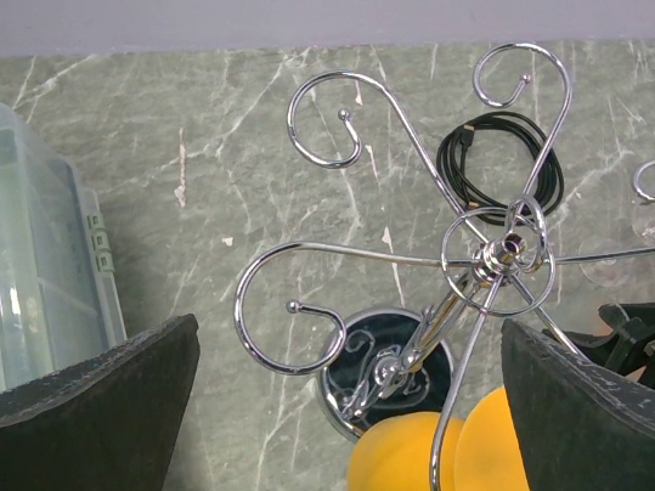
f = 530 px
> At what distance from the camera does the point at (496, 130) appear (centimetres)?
Roughly 68.0 centimetres.
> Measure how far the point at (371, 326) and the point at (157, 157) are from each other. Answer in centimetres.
Looks like 31.4 centimetres.
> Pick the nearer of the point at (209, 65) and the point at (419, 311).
I'd say the point at (419, 311).
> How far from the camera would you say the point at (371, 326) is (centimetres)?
Approximately 54.3 centimetres.
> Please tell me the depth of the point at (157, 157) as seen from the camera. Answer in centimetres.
62.5 centimetres from the camera.
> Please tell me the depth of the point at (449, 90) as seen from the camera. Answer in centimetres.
It's 70.0 centimetres away.
